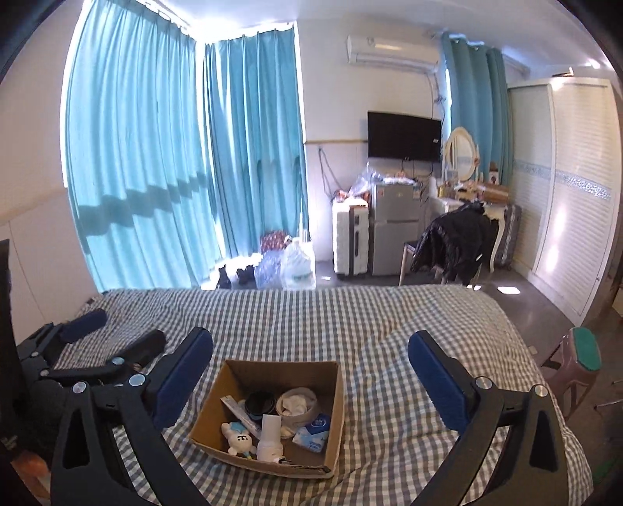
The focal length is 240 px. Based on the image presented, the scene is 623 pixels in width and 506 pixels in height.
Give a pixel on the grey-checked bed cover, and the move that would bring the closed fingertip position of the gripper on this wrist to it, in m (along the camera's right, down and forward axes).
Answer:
(296, 315), offset (-0.039, 0.105, 0.488)

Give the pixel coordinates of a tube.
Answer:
(240, 415)

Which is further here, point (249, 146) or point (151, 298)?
point (249, 146)

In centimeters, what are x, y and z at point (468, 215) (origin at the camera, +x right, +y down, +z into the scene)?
(86.0, -25.3, 109.3)

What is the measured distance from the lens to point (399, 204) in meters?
1.78

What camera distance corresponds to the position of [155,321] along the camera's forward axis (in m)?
0.60

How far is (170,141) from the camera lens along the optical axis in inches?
53.24

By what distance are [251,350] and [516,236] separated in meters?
2.55

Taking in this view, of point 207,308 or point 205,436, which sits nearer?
point 205,436

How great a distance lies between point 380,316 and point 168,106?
6.116 ft

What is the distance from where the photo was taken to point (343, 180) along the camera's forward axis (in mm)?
2068

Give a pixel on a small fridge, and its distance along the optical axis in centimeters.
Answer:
(393, 230), 184.8 centimeters

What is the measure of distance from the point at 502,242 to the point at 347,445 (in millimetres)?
2452

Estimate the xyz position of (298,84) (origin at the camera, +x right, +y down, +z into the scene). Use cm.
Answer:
(-11.7, -162.2, 175.9)

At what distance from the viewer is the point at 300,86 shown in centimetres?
175.4

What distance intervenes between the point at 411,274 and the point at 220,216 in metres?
1.82

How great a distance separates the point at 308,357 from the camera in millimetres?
506

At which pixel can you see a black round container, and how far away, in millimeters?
(260,403), 375 millimeters

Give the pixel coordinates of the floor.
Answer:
(388, 281)

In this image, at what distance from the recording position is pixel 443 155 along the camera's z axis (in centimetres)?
181.3

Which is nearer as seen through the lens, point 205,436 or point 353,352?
point 205,436

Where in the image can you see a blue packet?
(314,426)

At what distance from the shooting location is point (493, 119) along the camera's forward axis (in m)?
1.59
